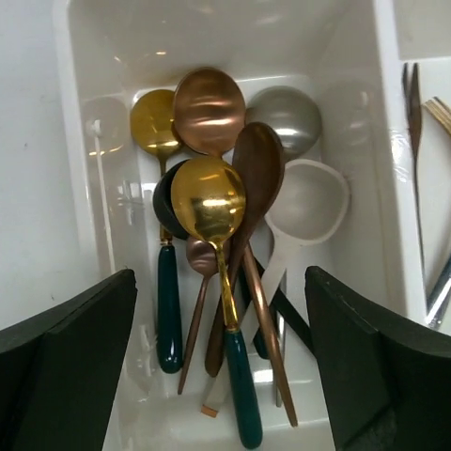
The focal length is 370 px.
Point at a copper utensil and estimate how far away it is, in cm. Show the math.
Pixel: (209, 108)
Opposite edges: (190, 147), (226, 75)
Size in the image = sqrt((226 - 190)^2 + (147 - 75)^2) = 80 px
Physical size: about 5.0 cm
Depth = focal length * physical size / size in the image = 370 * 5.0 / 80 = 23.1 cm
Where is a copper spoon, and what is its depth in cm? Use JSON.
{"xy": [198, 251], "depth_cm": 20.6}
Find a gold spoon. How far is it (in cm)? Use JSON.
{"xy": [207, 190], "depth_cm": 20.4}
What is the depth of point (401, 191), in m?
0.16
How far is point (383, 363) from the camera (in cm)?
7.1
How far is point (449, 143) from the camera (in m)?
0.26
